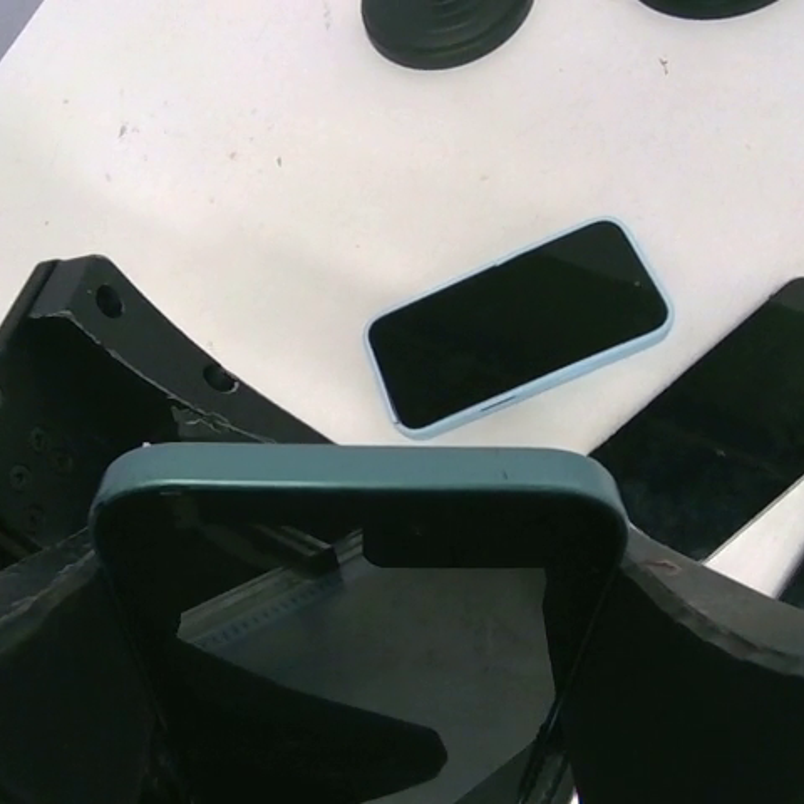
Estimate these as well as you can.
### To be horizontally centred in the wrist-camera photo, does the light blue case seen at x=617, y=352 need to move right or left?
left

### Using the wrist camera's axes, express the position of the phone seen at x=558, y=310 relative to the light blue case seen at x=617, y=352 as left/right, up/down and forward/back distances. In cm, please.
2.6 to the left, then 2.3 up, then 1.4 forward

